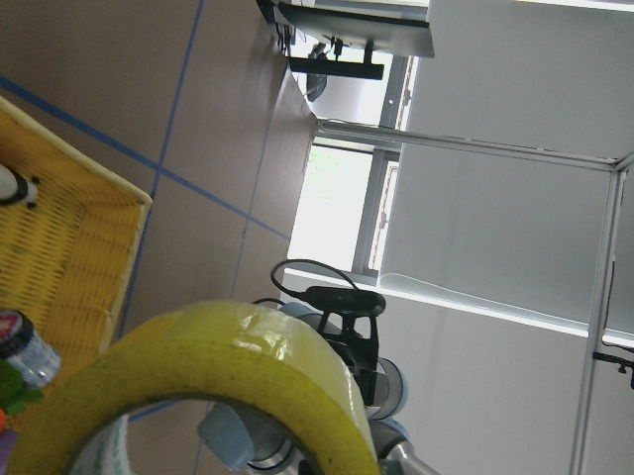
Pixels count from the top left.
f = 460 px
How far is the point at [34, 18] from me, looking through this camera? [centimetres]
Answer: 44.5cm from the camera.
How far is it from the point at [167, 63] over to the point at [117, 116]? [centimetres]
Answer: roughly 12.8cm
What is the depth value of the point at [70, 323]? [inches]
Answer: I'd say 18.7in.
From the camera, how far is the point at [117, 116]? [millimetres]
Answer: About 564mm from the camera.
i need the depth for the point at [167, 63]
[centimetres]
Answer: About 64.2cm.
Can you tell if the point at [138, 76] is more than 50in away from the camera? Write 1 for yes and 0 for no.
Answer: 0
